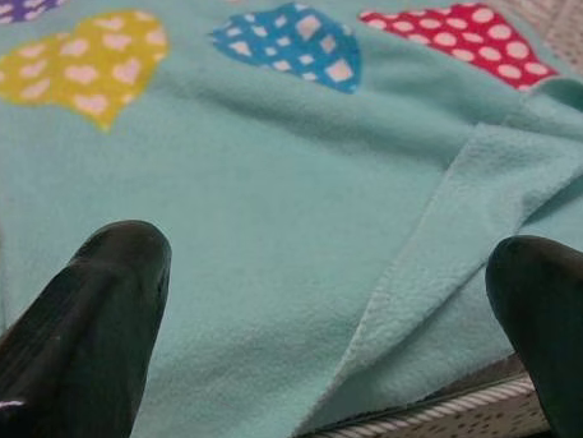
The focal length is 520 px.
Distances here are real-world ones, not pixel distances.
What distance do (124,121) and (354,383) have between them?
21.3cm

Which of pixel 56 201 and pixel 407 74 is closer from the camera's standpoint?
pixel 56 201

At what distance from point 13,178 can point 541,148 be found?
1.018ft

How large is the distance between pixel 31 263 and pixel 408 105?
0.260 metres

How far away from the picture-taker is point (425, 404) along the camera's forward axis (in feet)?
0.942

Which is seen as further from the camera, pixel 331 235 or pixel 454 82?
pixel 454 82

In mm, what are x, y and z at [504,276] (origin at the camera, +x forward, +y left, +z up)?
(99, -41, -11)

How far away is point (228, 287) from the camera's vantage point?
0.252m

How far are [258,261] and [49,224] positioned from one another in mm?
111

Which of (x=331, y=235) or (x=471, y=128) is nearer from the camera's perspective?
(x=331, y=235)

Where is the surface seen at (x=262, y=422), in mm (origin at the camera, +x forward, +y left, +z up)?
(237, 13, -93)

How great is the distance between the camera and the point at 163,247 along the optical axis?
0.101 metres

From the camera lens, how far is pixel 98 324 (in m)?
0.069

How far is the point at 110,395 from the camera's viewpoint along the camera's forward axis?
0.243 feet

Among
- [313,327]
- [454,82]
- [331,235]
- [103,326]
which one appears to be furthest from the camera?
[454,82]

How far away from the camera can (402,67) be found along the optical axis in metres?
0.385

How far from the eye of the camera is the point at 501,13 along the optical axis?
1.703 feet

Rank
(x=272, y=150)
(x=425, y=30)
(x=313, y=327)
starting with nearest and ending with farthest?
(x=313, y=327)
(x=272, y=150)
(x=425, y=30)

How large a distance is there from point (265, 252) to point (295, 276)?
0.021 meters

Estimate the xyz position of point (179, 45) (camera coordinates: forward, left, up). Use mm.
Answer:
(385, 83, 129)

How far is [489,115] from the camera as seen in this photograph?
13.65 inches

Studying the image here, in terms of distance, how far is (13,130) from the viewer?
31.9 centimetres
